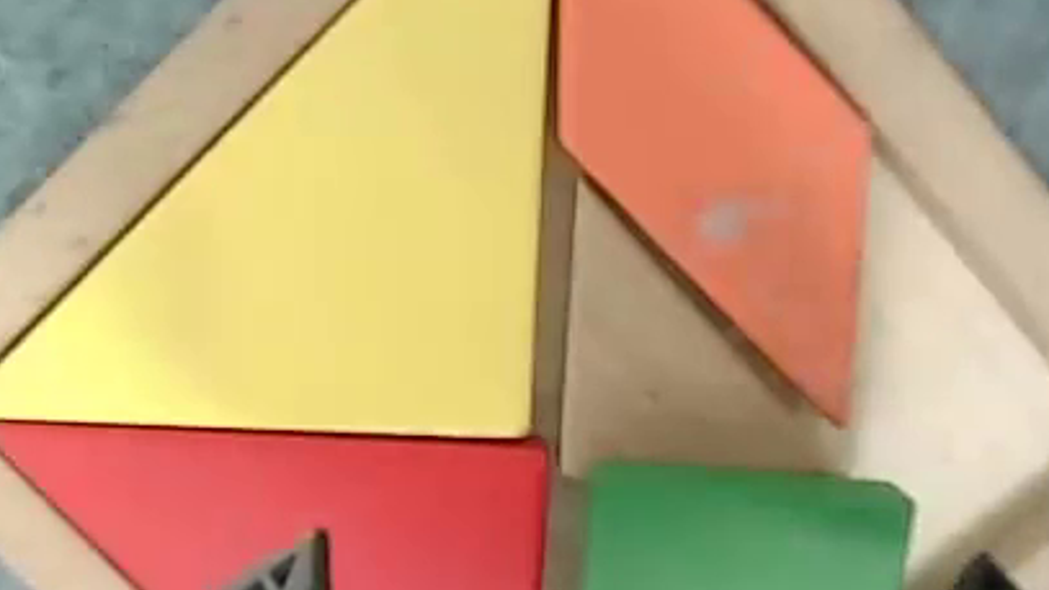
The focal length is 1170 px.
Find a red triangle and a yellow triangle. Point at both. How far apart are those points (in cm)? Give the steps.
Red triangle: at (434, 526), depth ≈ 13.4 cm
Yellow triangle: at (336, 271), depth ≈ 12.3 cm
Difference across the image ≈ 3.0 cm
Depth difference = 13.4 − 12.3 = 1.1 cm
Straight-line distance = √(difference across the image² + depth difference²) = √(3.0² + 1.1²) = 3.2 cm
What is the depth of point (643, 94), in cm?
10.8
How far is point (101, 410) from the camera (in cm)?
12.9
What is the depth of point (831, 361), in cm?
11.8
